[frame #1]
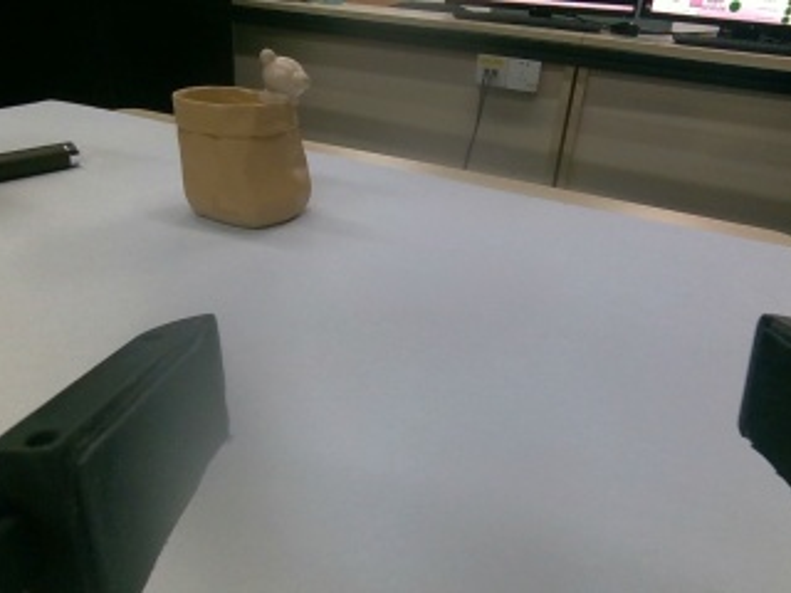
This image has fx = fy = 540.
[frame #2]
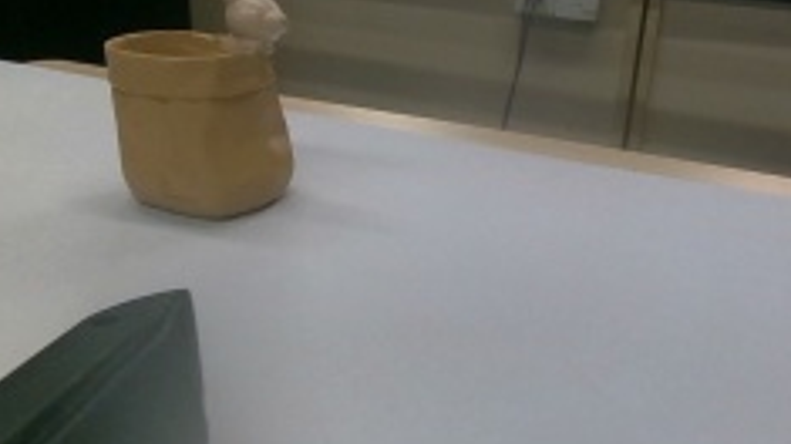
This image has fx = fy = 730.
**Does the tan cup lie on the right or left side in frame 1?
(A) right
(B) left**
(B) left

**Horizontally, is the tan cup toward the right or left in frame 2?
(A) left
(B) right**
(A) left

